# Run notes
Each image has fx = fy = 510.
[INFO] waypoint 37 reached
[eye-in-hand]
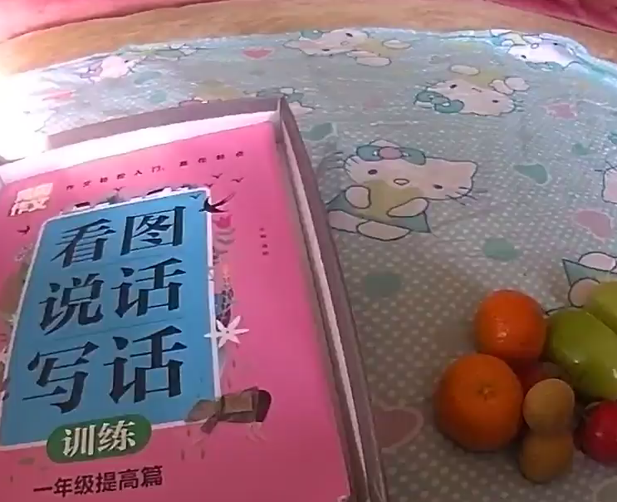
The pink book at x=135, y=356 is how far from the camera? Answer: 9.1 inches.
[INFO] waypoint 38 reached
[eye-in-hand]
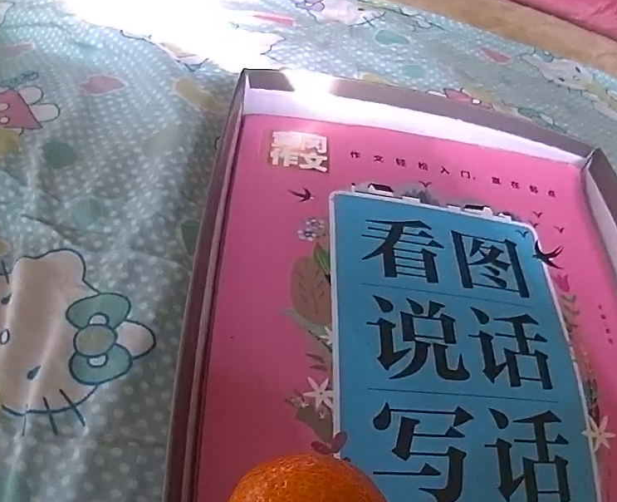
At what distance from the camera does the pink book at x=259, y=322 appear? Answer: 7.8 inches.
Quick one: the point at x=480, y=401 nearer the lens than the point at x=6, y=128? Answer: Yes.
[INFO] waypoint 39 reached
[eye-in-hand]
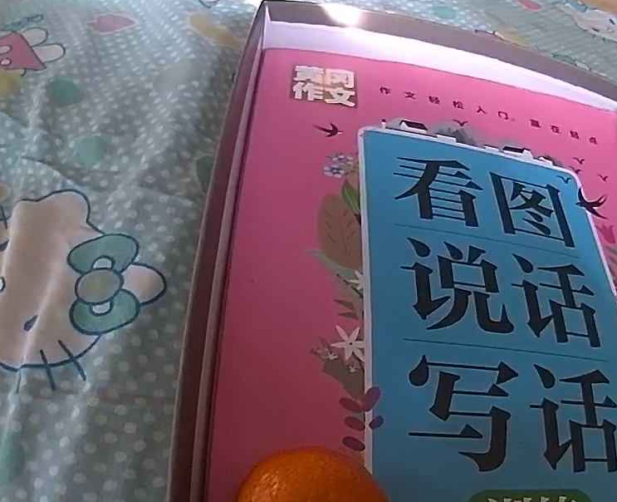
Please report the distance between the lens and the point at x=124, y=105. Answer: 9.0 inches.
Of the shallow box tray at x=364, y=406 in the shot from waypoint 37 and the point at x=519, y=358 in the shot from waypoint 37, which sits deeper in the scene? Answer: The point at x=519, y=358 in the shot from waypoint 37.
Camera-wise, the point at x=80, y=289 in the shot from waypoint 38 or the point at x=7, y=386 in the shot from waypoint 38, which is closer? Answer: The point at x=7, y=386 in the shot from waypoint 38.
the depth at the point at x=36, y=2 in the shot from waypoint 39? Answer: 11.4 inches.
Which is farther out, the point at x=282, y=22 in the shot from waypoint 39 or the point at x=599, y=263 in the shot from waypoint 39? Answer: The point at x=282, y=22 in the shot from waypoint 39.
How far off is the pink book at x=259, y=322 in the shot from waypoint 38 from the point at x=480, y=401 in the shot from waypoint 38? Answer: 3.7 inches.
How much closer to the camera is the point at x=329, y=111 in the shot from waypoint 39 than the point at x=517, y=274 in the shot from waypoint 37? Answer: 1.9 inches.
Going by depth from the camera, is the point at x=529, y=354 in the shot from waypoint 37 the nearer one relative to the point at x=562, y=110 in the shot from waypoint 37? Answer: Yes.
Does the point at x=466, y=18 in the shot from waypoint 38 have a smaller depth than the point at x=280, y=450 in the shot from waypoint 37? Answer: No.
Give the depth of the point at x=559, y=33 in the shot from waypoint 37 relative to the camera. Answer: 25.7 inches.
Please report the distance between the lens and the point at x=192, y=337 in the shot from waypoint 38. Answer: 6.6 inches.
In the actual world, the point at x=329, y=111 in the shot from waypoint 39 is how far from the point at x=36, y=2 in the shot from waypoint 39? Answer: 9.1 inches.
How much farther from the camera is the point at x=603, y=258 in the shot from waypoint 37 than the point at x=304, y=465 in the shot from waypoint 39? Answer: 7.4 inches.
